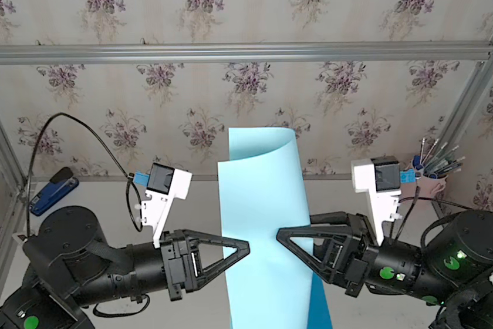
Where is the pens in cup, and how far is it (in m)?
(435, 161), 1.131 m
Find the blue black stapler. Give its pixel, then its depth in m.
(63, 183), 1.169 m
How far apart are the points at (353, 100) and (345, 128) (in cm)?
8.6
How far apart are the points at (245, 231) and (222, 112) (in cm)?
67.9
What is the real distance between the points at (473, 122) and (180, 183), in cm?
94.7
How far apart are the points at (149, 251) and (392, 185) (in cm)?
26.7
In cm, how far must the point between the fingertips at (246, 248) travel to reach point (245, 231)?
2.0
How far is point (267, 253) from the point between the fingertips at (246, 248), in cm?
2.5
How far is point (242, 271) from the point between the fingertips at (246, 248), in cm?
2.8
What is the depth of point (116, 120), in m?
1.129
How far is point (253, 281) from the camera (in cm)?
50.4
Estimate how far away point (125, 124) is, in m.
1.140
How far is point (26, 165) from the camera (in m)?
1.232
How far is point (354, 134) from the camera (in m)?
1.184
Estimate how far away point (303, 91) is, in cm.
108.1
